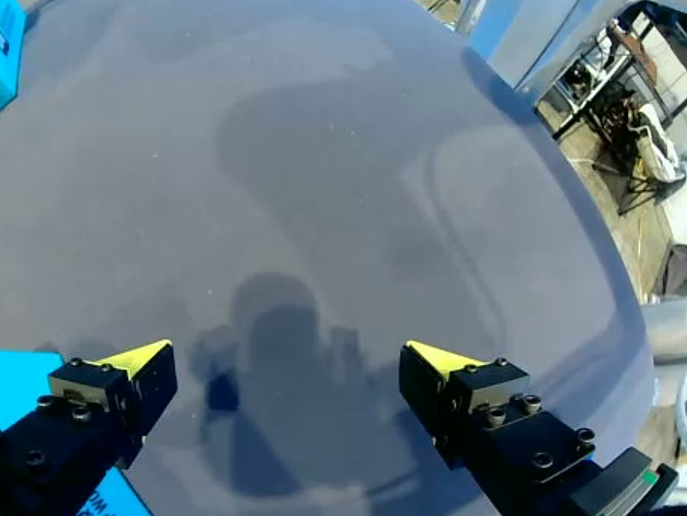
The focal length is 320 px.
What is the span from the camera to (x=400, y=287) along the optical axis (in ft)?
0.906

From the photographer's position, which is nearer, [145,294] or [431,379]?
[431,379]

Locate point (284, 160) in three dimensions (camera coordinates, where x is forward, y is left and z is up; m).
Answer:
(0.284, 0.054, 0.091)

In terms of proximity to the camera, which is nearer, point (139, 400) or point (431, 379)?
point (139, 400)

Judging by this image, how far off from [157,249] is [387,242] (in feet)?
0.667

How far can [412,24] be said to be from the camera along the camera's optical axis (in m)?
0.373

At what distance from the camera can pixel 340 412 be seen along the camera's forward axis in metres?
0.243

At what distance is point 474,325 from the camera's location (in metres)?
0.281

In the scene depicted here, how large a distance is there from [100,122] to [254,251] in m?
0.243

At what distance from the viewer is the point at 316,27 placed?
0.338 meters

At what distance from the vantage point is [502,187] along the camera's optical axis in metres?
0.323

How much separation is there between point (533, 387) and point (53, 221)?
20.96 inches

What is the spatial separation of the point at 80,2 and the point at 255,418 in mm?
754

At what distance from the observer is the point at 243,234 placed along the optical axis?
10.30 inches

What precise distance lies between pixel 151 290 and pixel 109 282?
0.148ft

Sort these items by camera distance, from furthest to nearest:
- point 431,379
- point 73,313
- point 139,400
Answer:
1. point 73,313
2. point 431,379
3. point 139,400

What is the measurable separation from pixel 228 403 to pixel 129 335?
103mm

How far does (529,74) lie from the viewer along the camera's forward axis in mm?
611

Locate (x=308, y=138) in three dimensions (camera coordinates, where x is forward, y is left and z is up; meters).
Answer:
(0.294, 0.032, 0.117)

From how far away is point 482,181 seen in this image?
0.319 meters

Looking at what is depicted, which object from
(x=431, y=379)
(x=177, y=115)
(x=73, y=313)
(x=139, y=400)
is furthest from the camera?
(x=177, y=115)

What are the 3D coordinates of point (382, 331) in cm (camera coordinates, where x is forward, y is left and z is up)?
(26.5, -3.4, -6.2)

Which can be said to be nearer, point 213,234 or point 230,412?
point 230,412
